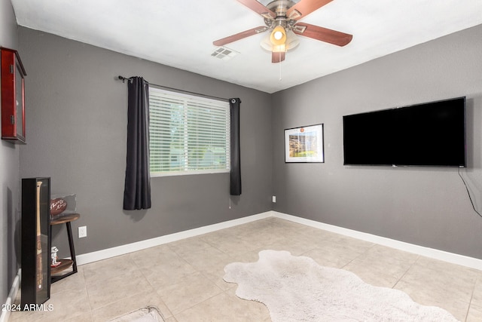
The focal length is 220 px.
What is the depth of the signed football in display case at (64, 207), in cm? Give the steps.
Endpoints: (50, 206), (76, 206)
Actual size ≈ 29.1 cm
Size in the image = 76 − 50 = 26 px
Distance = focal length × actual size / size in the image = 220 × 29.1 / 26 = 246.2 cm
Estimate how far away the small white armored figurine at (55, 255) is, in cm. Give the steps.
Endpoints: (54, 246), (55, 266)
Actual size ≈ 21.1 cm
Size in the image = √((55 − 54)² + (266 − 246)²) = 20 px
Distance = focal length × actual size / size in the image = 220 × 21.1 / 20 = 232.1 cm
